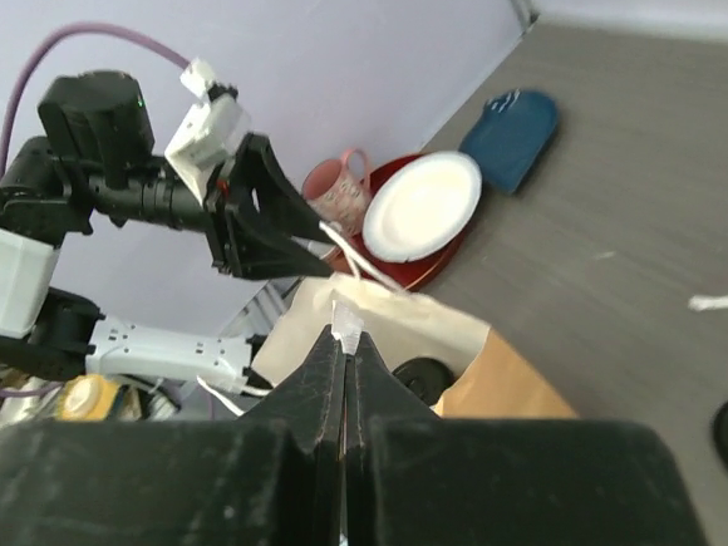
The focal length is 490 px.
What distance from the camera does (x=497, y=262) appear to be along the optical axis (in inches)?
26.90

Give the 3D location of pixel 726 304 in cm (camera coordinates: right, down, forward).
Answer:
(35.9, 3.1, 48.8)

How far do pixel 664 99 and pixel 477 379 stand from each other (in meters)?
0.546

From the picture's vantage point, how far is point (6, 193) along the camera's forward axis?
0.385 m

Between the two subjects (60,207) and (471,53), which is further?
(471,53)

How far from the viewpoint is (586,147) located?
0.690 m

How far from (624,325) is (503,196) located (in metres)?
0.274

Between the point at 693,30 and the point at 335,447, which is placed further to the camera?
the point at 693,30

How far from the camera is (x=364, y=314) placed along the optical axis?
0.482 m

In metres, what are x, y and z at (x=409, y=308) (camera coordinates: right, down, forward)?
(0.038, 0.029, 0.406)

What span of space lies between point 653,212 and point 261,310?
676 millimetres

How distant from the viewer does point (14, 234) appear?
413 millimetres

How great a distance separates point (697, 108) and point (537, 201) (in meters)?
0.216

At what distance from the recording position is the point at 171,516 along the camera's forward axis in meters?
0.030

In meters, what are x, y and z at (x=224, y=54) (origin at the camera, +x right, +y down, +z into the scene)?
(-0.216, -0.337, 0.756)

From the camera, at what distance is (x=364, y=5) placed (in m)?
0.818

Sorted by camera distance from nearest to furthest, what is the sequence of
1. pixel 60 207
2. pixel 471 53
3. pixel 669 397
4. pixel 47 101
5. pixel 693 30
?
pixel 47 101, pixel 60 207, pixel 669 397, pixel 693 30, pixel 471 53

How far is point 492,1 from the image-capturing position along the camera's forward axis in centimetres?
91.8

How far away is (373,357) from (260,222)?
297 mm

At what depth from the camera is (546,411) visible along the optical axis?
1.281 feet

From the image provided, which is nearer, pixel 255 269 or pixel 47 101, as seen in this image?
pixel 47 101

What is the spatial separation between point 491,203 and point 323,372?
2.240 feet

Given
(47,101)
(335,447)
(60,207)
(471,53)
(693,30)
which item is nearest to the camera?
(335,447)
